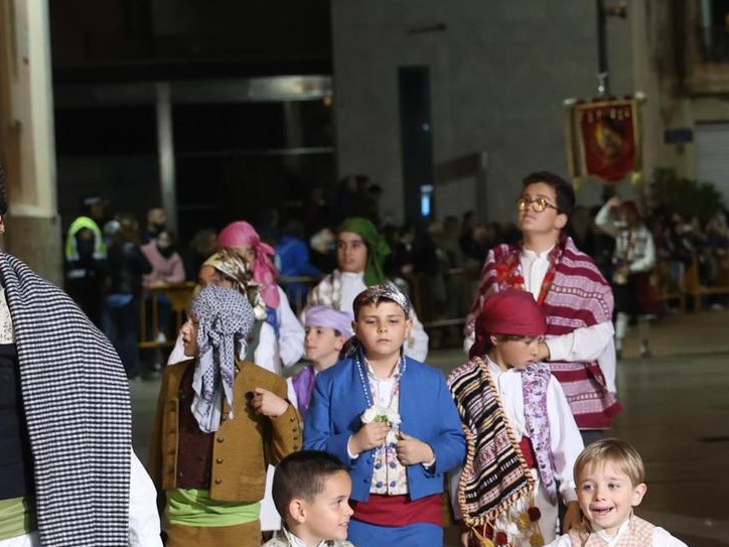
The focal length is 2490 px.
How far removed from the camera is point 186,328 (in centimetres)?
909

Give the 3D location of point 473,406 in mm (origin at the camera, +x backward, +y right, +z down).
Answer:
(-9351, 409, 499)

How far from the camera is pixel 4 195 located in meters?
6.54

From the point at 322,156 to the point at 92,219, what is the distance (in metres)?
13.4

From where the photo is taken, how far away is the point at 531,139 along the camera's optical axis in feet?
145

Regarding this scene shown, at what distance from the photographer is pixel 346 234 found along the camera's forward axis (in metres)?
13.8

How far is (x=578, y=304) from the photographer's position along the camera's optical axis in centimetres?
1017

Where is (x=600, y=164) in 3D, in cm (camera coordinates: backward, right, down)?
(-3154, 299, -139)

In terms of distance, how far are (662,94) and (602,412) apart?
133 ft

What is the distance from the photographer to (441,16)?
44301 millimetres

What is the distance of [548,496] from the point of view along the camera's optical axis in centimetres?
933

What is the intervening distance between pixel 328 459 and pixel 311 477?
105 millimetres

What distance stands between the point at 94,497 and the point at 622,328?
2633 cm

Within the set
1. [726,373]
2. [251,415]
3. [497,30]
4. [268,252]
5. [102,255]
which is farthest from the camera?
[497,30]

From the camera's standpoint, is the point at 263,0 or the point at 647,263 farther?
the point at 263,0

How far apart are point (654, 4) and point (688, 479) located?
34.4 m

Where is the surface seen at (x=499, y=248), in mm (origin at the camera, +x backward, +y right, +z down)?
(-10477, 568, -107)

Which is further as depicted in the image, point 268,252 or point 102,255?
point 102,255

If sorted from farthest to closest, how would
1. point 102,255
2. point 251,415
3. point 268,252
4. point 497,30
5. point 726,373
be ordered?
point 497,30 → point 102,255 → point 726,373 → point 268,252 → point 251,415

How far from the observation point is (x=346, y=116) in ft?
145

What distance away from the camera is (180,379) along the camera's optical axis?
30.0 ft

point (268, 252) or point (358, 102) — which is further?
point (358, 102)

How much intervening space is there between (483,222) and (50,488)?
115 feet
